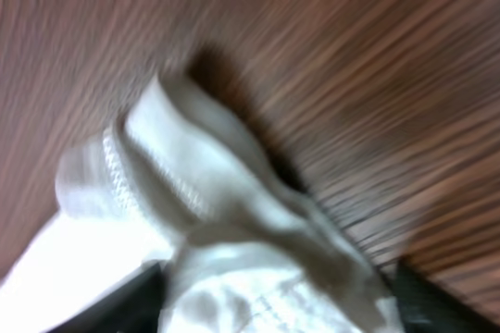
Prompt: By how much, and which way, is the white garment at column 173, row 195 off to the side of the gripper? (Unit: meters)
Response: 0.030 m to the left

